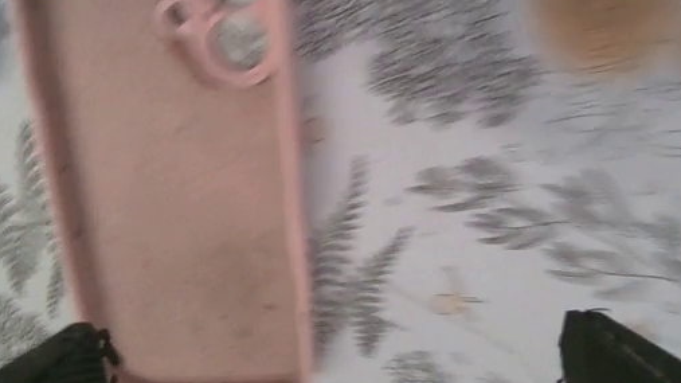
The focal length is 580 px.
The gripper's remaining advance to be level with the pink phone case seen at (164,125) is 8.8 centimeters.
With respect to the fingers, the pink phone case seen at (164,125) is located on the left.
